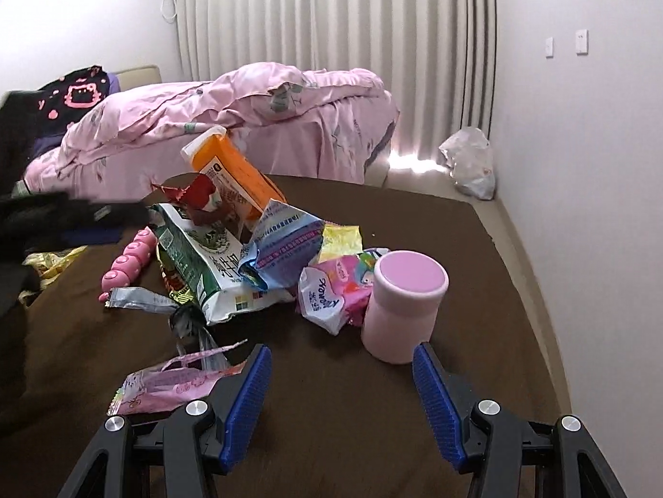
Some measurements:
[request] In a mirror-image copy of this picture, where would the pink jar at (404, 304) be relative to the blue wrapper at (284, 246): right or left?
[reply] left
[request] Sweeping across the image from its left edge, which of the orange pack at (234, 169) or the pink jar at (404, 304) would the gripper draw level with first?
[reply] the orange pack
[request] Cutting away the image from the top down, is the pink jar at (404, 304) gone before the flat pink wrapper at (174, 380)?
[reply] yes
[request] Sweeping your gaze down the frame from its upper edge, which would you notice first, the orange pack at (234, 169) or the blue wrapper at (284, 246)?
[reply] the orange pack
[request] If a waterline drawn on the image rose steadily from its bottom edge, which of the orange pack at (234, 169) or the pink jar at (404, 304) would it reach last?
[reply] the orange pack
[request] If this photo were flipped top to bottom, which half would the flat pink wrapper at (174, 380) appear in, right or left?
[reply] left
